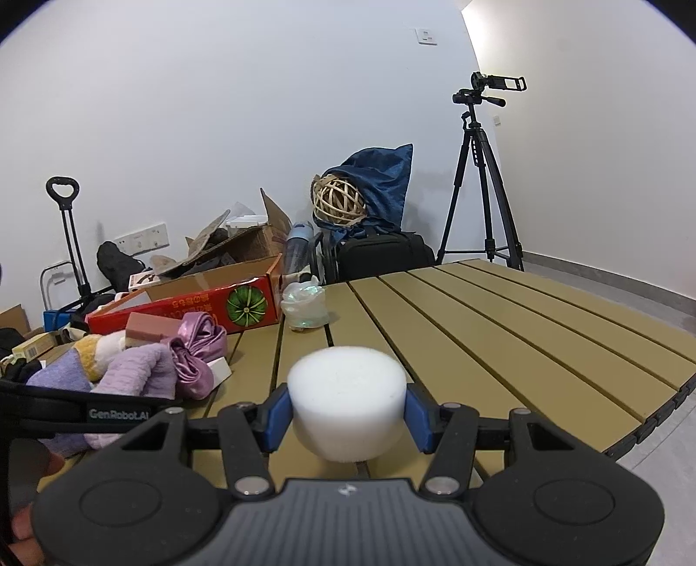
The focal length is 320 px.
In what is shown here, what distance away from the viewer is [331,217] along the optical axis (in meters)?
1.00

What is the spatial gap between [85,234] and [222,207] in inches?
25.84

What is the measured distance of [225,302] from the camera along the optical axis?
1.388 ft

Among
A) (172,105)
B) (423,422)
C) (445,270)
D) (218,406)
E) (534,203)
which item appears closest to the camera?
(423,422)

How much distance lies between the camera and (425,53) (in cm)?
101.3

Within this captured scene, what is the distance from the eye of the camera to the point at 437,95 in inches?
42.46

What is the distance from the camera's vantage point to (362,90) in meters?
1.04

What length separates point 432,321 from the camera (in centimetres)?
36.9

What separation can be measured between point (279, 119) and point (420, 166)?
0.57 meters

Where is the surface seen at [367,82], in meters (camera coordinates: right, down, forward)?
(0.068, -0.904, 1.028)

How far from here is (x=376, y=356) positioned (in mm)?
146

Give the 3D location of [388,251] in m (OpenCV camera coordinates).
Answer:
(0.100, -0.163, 0.825)

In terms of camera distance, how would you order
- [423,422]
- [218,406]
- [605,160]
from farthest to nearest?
[605,160]
[218,406]
[423,422]

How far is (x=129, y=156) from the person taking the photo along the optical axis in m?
0.96

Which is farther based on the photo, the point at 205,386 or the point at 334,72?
the point at 334,72

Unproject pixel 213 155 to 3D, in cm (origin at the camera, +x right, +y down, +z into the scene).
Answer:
(-51.1, -59.5, 102.9)

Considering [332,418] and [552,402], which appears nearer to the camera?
[332,418]

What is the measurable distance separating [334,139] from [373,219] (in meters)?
0.39

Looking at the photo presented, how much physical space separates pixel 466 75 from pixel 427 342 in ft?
4.54

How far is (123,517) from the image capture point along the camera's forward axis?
0.04 metres

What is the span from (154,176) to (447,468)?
135.1 centimetres

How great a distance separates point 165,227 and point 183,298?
87.5cm

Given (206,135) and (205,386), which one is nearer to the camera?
(205,386)
